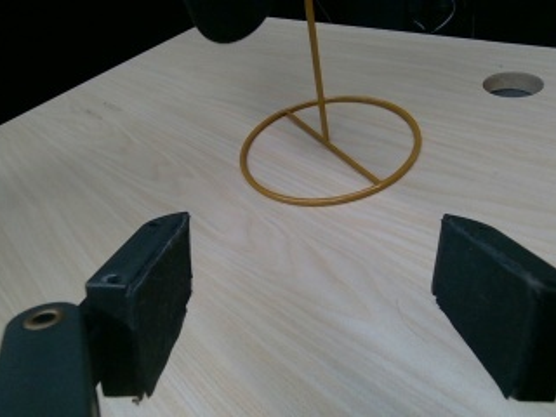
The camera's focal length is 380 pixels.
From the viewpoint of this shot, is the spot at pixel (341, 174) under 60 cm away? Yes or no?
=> yes
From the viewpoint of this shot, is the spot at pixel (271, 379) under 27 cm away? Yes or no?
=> yes
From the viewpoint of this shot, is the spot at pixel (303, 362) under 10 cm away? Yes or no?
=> no
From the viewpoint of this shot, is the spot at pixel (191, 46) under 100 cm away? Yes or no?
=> yes
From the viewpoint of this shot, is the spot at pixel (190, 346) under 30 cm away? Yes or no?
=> yes
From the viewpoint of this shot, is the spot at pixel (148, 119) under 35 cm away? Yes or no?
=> no
